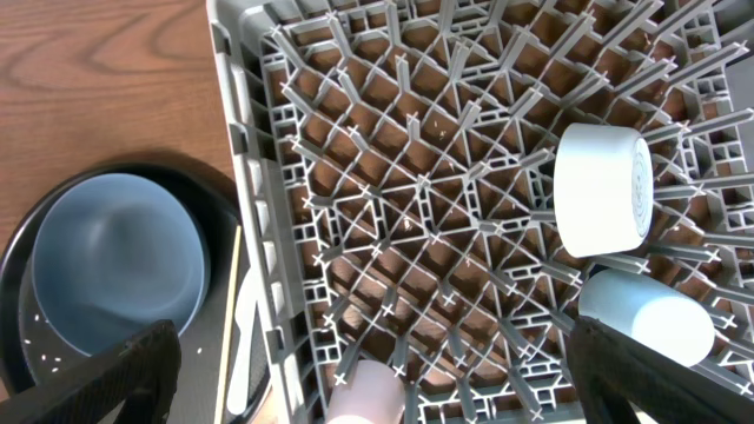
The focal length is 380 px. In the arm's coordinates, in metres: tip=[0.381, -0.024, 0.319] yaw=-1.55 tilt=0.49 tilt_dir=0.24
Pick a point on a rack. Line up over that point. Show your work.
Rack: at (431, 222)
Spot straight below the gripper: (408, 258)
Offset right in the picture ≈ 0.024 m
Offset up in the picture ≈ 0.039 m
Picture right, in the arm's axes = (cos(yaw), sin(yaw)) = (cos(-1.55), sin(-1.55)) = (0.021, -1.000)
Picture up, in the arm's axes = (-sin(yaw), cos(yaw)) = (1.000, 0.021)
Move = offset right * picture right + offset up * picture up = 0.024 * (0.021, -1.000) + 0.039 * (1.000, 0.021) = (0.040, -0.023) m
Target = tip + move = (0.381, -0.024) + (0.040, -0.023) = (0.421, -0.047) m
Distance to move = sqrt(0.040^2 + (-0.023)^2) = 0.046 m
Lined up before moving (within 0.02 m)? 0.046 >= 0.02, so no
